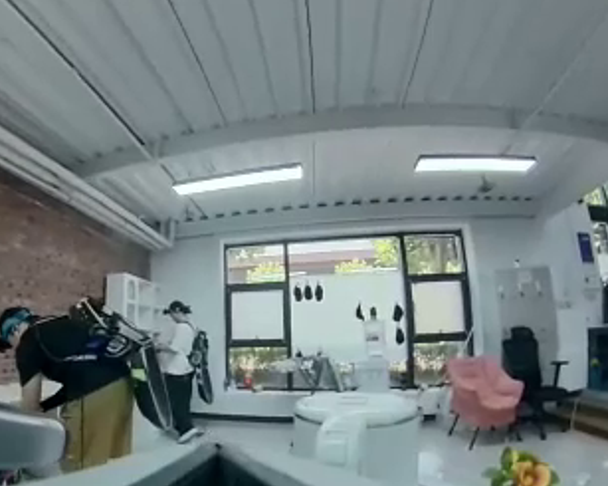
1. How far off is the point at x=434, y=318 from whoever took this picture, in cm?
About 404.5 centimetres.
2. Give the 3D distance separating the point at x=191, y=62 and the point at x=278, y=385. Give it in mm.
About 3805 millimetres.
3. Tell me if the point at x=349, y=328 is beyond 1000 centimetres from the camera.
No.
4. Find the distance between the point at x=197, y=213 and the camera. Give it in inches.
About 157.9 inches.
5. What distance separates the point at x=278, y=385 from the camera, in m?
About 3.842 metres.
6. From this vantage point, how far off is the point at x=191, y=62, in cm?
About 181.2 centimetres.
